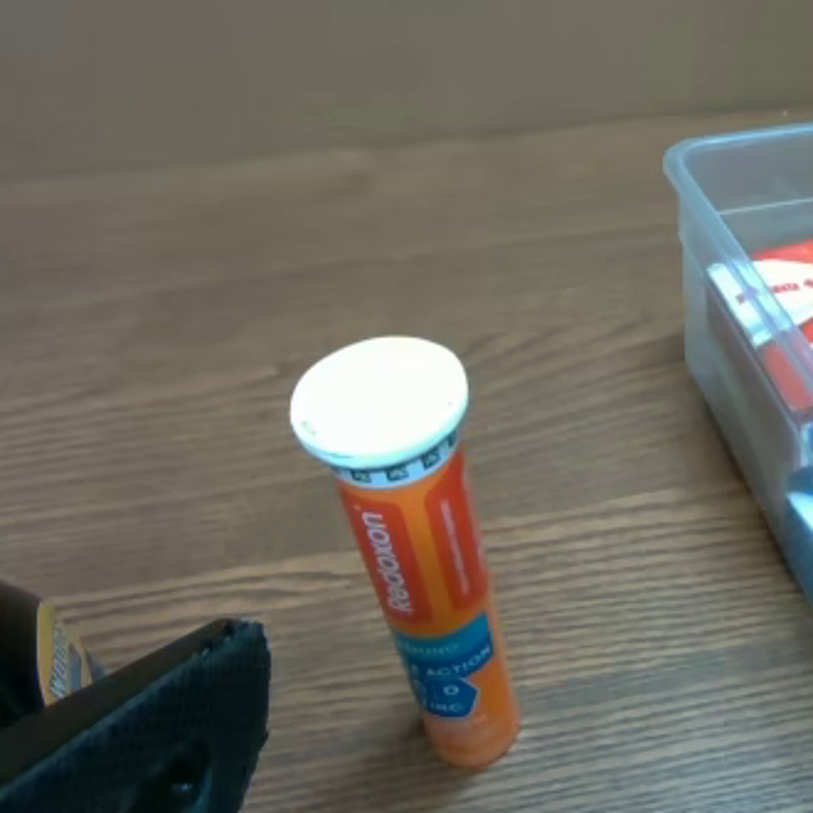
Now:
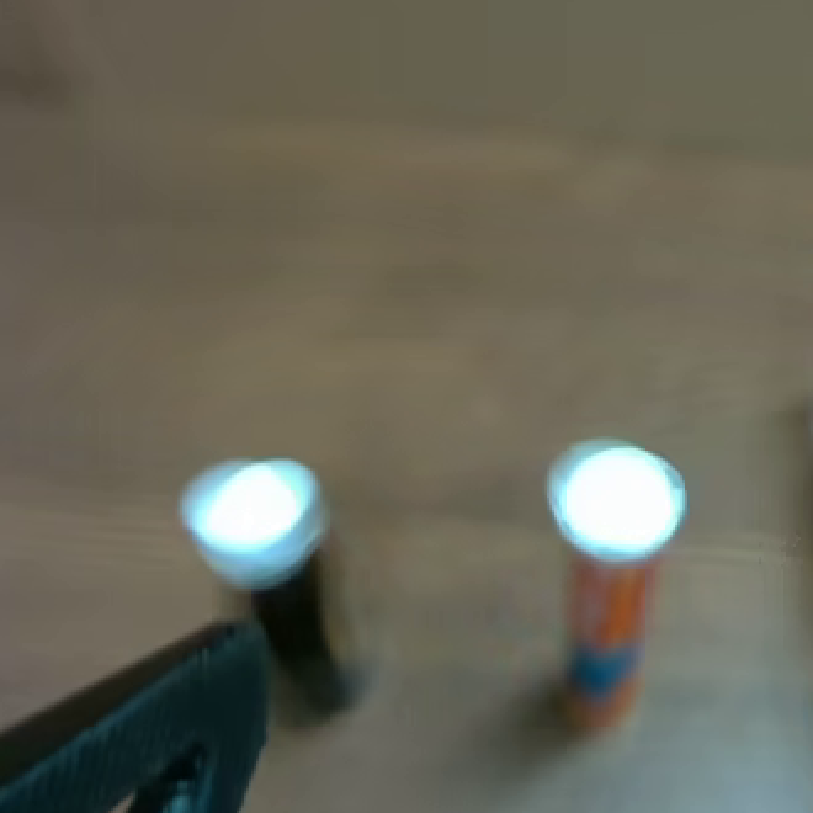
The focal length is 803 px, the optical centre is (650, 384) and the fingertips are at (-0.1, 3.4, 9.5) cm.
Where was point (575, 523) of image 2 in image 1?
[316, 435]
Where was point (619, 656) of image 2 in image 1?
[460, 641]
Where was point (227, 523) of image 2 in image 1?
out of view
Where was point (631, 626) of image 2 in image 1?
[456, 589]
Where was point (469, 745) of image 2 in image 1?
[328, 809]
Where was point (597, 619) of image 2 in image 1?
[400, 581]
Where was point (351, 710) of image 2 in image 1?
out of view
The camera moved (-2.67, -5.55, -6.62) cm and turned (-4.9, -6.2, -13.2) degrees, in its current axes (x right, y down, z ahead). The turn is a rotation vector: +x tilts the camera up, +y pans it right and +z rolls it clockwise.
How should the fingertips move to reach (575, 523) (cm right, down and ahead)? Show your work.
Same point in image 1: (316, 435)
Lens distortion: small
With the camera's turn undone = (316, 435) rotated by (4.9, 6.2, 13.2) degrees = (418, 301)
Disparity in y = 301 − 523 = -222 px
Pixels from centre = 301 − 384 = -83 px
Depth = (focal length × move down − pixels from centre × move ahead) ÷ disparity = (803 × (-5.55) − (-83) × (-6.62)) ÷ (-222) = (-4456.65 − 549.46) ÷ (-222) = -5006.11 ÷ (-222) = 22.6 cm
Right of the camera = (x − centre x) × depth ÷ focal length = (575 − 650) × 22.6 ÷ 803 = -2.1 cm
Down from the camera = (y − centre y) × depth ÷ focal length = (523 − 384) × 22.6 ÷ 803 = 3.9 cm
Offset = (right, down, depth) − fingertips = (-2.1, 3.9, 22.6) − (-0.1, 3.4, 9.5) = (-2.0, 0.5, 13.1) cm
Between the fingers? no
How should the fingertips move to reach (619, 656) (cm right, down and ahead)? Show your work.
Same point in image 1: (460, 641)
Lens distortion: small
With the camera's turn undone = (460, 641) rotated by (4.9, 6.2, 13.2) degrees = (509, 525)
Disparity in y = 525 − 656 = -131 px
Pixels from centre = 525 − 384 = 141 px
Depth = (focal length × move down − pixels from centre × move ahead) ÷ disparity = (803 × (-5.55) − 141 × (-6.62)) ÷ (-131) = (-4456.65 − (-933.42)) ÷ (-131) = -3523.23 ÷ (-131) = 26.9 cm
Right of the camera = (x − centre x) × depth ÷ focal length = (619 − 650) × 26.9 ÷ 803 = -1.0 cm
Down from the camera = (y − centre y) × depth ÷ focal length = (656 − 384) × 26.9 ÷ 803 = 9.1 cm
Offset = (right, down, depth) − fingertips = (-1.0, 9.1, 26.9) − (-0.1, 3.4, 9.5) = (-0.9, 5.7, 17.4) cm
Between the fingers? no
